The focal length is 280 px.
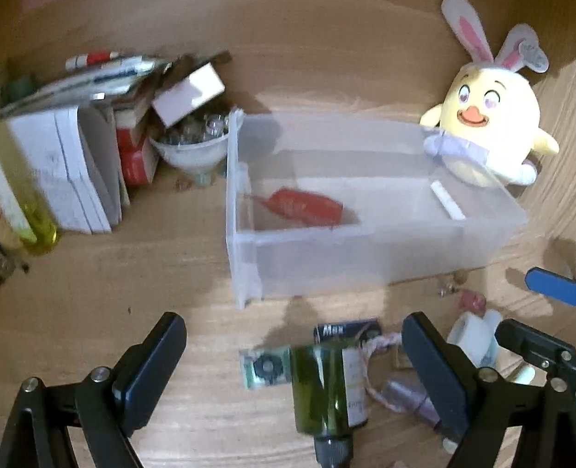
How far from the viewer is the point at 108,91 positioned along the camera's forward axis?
6.87 inches

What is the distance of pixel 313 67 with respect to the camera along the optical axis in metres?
0.321

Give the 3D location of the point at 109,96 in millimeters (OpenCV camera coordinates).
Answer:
(-144, -111, 176)

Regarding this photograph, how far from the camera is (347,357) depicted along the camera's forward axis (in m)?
0.135

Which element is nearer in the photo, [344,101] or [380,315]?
[380,315]

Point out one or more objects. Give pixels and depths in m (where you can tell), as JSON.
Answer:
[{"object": "white tube", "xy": [446, 199], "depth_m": 0.296}, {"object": "white tape roll", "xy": [477, 336], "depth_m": 0.156}, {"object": "clear plastic bin", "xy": [368, 257]}, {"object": "green bottle", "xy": [328, 396], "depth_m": 0.126}, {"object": "yellow plush chick", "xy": [489, 124], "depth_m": 0.266}, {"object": "red envelope", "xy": [304, 206]}]

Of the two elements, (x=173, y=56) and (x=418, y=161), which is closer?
(x=173, y=56)

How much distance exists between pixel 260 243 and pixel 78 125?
0.559 ft

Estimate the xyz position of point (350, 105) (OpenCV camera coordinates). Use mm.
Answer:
(88, -184, 369)

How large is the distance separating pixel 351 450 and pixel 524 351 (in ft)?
0.374

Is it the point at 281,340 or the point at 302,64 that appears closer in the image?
the point at 281,340

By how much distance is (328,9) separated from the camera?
0.866 feet

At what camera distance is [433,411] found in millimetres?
132

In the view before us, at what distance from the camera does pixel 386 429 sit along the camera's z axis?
0.484 feet

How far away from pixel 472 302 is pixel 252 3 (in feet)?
1.291

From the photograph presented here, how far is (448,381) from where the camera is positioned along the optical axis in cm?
6.7

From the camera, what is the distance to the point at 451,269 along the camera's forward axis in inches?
9.26

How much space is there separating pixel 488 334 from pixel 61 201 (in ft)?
1.258
